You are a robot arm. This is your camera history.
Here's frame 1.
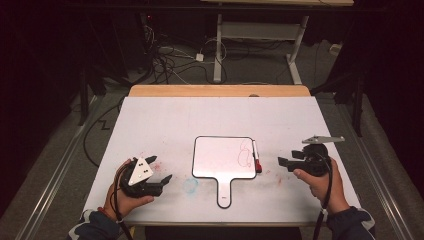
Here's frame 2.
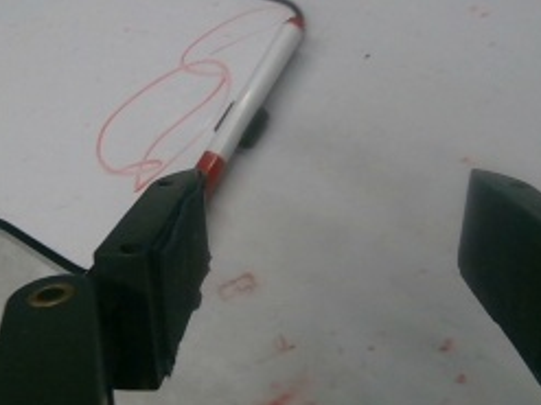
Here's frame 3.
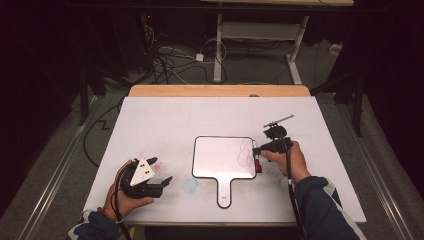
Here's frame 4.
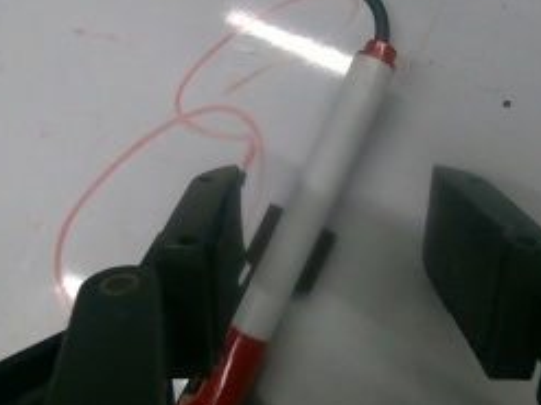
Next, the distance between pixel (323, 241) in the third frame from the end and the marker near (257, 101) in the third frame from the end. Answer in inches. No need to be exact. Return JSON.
{"result_in": 3}
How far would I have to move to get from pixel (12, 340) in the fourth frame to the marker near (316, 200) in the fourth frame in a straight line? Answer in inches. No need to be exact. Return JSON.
{"result_in": 4}
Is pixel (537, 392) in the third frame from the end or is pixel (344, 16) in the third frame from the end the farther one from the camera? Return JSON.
{"result": "pixel (344, 16) in the third frame from the end"}
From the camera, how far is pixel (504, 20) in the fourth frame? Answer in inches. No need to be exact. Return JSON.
{"result_in": 5}
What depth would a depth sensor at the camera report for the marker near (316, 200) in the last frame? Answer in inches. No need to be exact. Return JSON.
{"result_in": 5}
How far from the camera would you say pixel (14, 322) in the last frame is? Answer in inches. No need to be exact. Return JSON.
{"result_in": 5}
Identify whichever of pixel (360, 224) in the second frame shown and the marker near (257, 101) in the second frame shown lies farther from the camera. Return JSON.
{"result": "marker near (257, 101) in the second frame shown"}
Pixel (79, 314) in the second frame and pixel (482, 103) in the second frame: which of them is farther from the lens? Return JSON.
{"result": "pixel (482, 103) in the second frame"}
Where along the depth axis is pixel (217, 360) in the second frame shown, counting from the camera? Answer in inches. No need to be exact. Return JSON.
{"result_in": 7}
